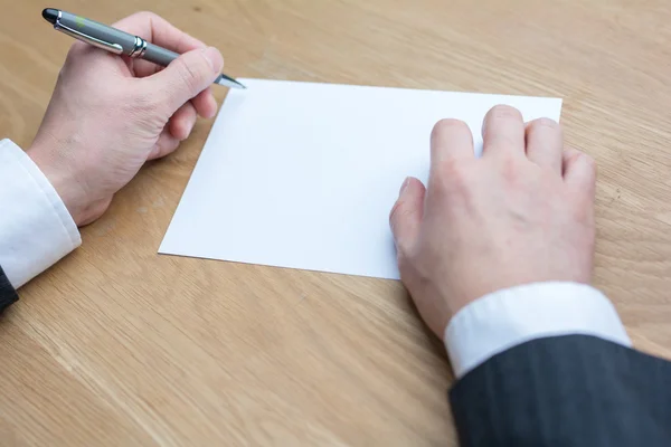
Which is nearer to the camera, would you say: the white paper or the white shirt cuff near 529,321?
Answer:
The white shirt cuff, by the look of it.
Between the pen near 116,41 and the pen clip, which object is physically bigger?
Answer:
Looks like the pen.
How long does the white paper measure from end to end (inches)? No need to be exact.
Answer:
It's 10 inches long.
Give an estimate of the distance between the white paper near 317,173 and the pen near 116,41. Measure in inches. No need to be exact.
Answer:
6 inches
